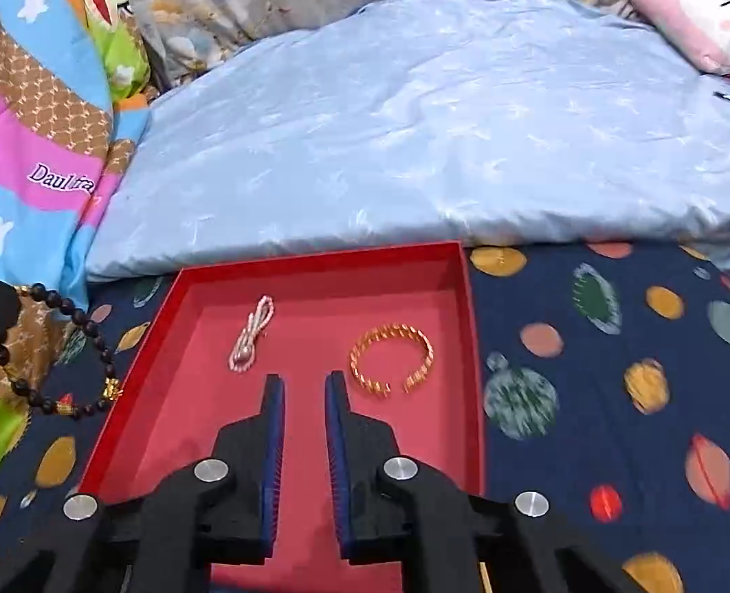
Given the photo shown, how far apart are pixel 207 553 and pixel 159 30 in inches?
45.79

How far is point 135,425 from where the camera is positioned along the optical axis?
0.890ft

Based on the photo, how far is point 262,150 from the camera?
0.509m

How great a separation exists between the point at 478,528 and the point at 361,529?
0.022 meters

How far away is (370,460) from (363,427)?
0.037 ft

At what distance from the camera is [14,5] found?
421mm

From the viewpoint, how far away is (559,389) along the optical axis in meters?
0.262

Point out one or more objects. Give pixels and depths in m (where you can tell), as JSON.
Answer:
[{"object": "black bead bracelet", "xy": [62, 363]}, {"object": "gold twisted bangle", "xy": [388, 361]}, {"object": "small pink-and-white beaded chain", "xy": [249, 334]}, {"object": "pink plush pillow", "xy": [716, 21]}, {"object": "red tray", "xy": [472, 358], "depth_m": 0.242}]

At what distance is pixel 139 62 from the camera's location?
75.8 cm

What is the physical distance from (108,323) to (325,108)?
416 mm

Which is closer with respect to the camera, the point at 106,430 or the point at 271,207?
the point at 106,430

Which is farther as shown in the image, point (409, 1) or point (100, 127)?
point (409, 1)

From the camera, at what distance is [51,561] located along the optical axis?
0.154 feet

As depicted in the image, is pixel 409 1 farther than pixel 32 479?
Yes

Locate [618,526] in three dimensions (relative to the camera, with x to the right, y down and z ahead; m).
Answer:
(0.153, 0.132, 0.189)

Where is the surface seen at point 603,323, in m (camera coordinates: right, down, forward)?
(0.184, 0.022, 0.291)

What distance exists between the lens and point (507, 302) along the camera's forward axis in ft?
1.056

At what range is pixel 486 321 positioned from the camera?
1.028 feet
